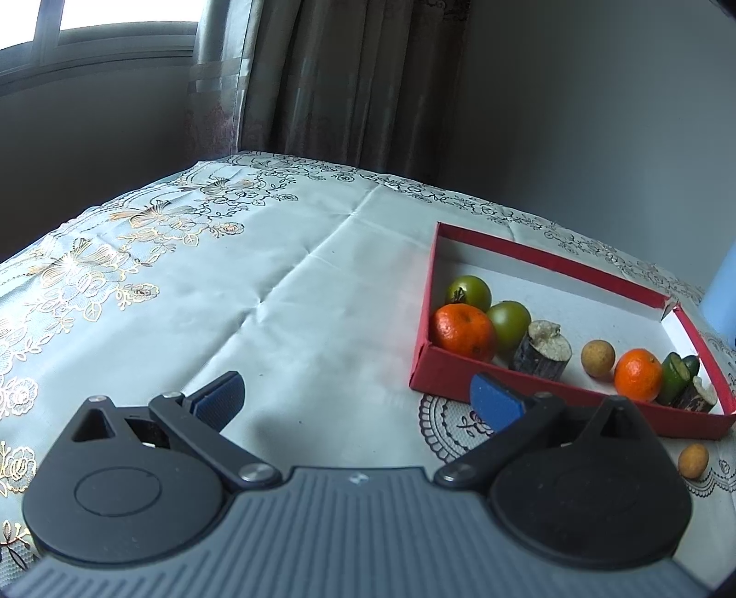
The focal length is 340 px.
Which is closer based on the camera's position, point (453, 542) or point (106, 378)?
point (453, 542)

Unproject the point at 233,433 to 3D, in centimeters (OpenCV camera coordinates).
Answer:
(-5.8, 6.6, 14.1)

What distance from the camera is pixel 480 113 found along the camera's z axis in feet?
3.441

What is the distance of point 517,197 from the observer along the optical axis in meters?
1.067

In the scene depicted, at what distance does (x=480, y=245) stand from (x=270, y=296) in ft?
0.669

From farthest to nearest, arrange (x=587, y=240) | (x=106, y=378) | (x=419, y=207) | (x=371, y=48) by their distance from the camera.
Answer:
(x=371, y=48)
(x=587, y=240)
(x=419, y=207)
(x=106, y=378)

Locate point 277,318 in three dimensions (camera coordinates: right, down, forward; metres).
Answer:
(-0.052, 0.018, 0.214)

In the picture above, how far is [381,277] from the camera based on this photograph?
0.277 meters

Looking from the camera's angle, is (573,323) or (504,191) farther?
(504,191)

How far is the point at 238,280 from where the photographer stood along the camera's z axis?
9.53 inches

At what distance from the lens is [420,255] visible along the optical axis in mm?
323

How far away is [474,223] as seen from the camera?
16.81 inches

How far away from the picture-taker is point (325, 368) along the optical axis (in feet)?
0.610

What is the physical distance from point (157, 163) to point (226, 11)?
14.53 inches

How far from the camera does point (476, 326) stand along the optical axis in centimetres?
18.5

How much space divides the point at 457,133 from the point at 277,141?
765 mm

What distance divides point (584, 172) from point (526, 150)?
0.219 m

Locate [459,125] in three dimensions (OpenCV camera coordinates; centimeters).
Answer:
(37.1, -60.6, 111.7)

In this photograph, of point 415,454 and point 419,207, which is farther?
point 419,207

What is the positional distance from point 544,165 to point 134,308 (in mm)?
1168

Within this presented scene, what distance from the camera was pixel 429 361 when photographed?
0.557 feet

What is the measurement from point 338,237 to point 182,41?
2.122ft

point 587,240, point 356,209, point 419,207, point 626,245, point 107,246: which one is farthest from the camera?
point 626,245
